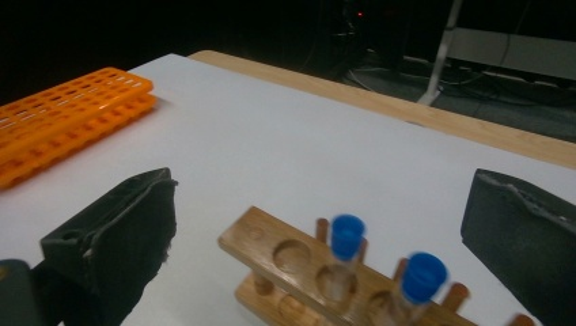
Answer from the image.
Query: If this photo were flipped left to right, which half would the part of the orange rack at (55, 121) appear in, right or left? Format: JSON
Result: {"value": "right"}
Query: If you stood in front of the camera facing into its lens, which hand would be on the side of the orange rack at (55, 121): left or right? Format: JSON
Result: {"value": "right"}
